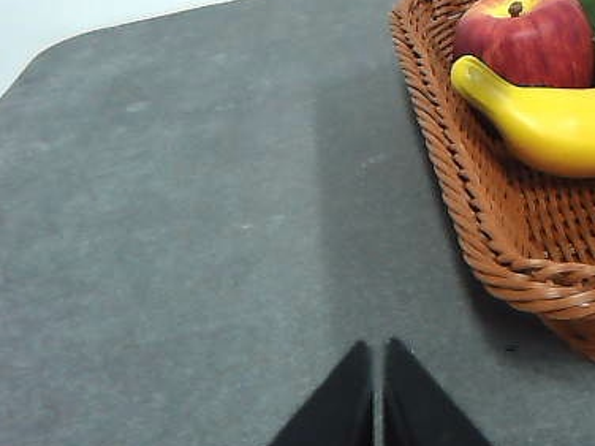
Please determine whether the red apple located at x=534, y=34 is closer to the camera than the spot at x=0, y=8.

yep

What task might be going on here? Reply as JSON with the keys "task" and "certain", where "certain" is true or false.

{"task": "possibly picking items from a container or placing items into it", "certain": false}

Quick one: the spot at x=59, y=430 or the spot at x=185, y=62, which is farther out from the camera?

the spot at x=185, y=62

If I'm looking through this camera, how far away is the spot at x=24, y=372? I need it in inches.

13.1 inches

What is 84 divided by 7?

12

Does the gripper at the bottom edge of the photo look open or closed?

Closed, or nearly closed

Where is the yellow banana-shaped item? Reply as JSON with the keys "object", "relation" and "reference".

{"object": "yellow banana-shaped item", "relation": "in", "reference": "brown woven basket"}

